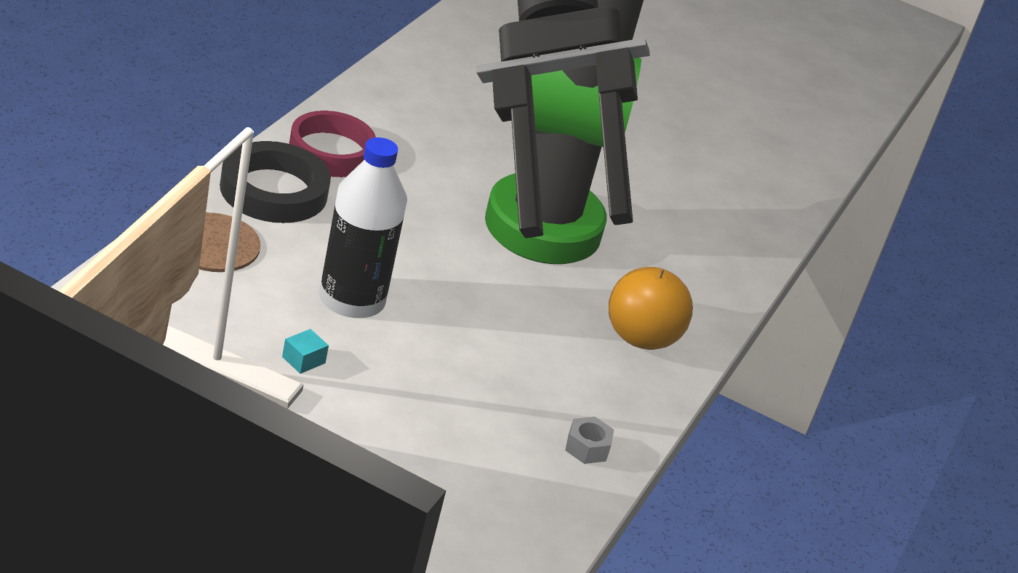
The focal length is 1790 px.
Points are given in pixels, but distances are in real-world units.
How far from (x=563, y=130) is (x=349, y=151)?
0.280 meters

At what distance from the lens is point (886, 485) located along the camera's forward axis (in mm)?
2893

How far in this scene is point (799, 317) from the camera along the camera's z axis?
2849mm

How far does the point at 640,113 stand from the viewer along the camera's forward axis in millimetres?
2127

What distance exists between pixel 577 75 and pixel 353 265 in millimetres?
288

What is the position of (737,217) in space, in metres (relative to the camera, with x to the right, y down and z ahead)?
(0.254, -0.077, 1.992)

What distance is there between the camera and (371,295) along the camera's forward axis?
5.583 ft

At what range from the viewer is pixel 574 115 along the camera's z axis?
1753 millimetres

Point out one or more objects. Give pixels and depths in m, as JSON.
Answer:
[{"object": "bottle", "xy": [364, 234], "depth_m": 1.654}]

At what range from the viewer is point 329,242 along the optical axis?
1689 millimetres

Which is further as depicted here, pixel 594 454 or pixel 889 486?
pixel 889 486

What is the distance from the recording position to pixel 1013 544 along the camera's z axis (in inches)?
111.93

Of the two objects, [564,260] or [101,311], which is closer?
[101,311]

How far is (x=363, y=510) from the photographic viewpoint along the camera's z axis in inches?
35.32

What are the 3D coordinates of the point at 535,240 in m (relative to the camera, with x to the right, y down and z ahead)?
(0.027, -0.047, 1.827)

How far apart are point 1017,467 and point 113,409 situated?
7.618ft

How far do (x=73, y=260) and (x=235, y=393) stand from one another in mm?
2084

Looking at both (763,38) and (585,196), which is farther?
(763,38)
